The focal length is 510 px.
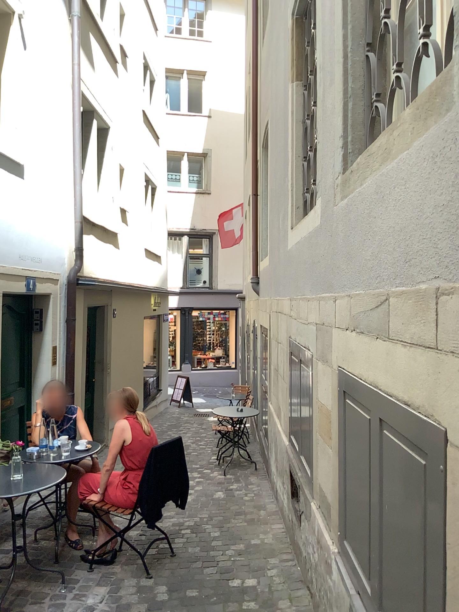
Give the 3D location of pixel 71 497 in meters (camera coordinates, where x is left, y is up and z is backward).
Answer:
(1.35, -1.64, -4.35)

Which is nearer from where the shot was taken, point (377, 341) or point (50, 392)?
point (377, 341)

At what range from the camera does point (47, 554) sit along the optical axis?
3.72m

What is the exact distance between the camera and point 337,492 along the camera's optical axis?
2346mm

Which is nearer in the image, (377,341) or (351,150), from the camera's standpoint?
(377,341)

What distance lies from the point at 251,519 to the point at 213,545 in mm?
565

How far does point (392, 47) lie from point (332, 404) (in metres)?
1.59

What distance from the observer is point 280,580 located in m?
3.25

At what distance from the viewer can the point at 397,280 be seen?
1.61 meters

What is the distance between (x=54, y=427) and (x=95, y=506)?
0.80 m

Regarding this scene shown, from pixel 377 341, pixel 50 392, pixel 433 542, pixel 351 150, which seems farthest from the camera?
pixel 50 392

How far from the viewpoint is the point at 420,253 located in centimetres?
140

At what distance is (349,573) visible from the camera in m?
2.11

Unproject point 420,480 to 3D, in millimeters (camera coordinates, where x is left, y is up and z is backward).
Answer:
(-509, -471, -1367)

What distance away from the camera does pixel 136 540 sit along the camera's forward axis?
3.91 m

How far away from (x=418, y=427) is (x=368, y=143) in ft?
4.53

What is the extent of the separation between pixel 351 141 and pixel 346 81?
0.31 m

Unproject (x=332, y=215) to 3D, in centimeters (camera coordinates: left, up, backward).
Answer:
(-51, 45, -257)

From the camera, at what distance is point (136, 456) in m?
3.62

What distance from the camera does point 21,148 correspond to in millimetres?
4977

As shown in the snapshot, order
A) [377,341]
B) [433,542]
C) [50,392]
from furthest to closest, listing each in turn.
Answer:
[50,392]
[377,341]
[433,542]

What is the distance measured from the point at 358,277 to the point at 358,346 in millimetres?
281

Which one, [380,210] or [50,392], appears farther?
[50,392]
